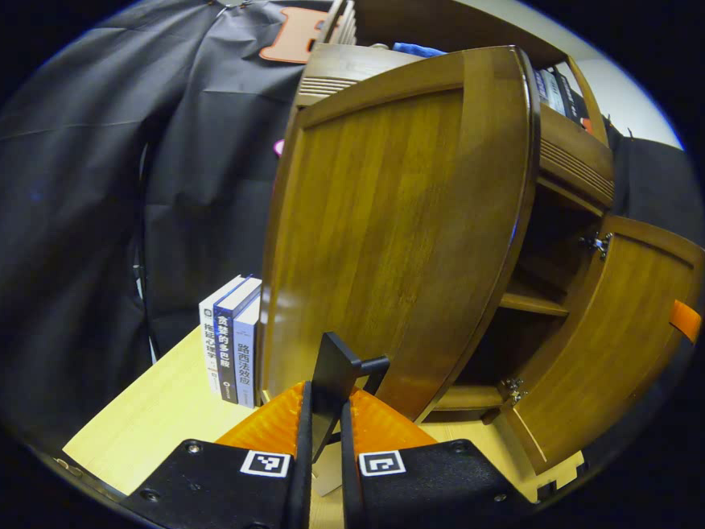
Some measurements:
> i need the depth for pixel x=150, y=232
Its depth is about 46.8 centimeters.
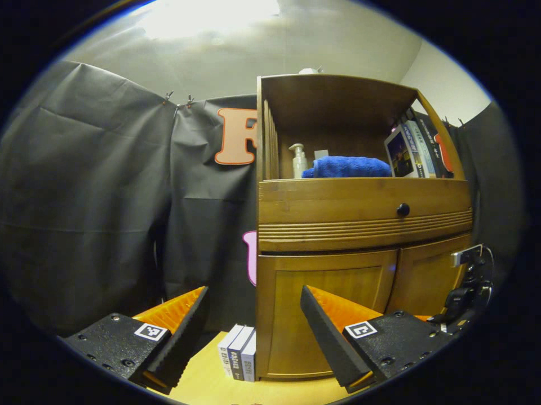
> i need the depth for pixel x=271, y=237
Its depth is about 31.1 centimeters.
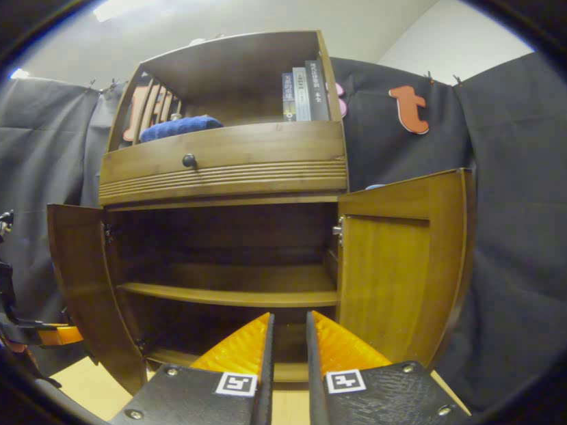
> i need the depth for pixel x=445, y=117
Its depth is about 75.7 centimeters.
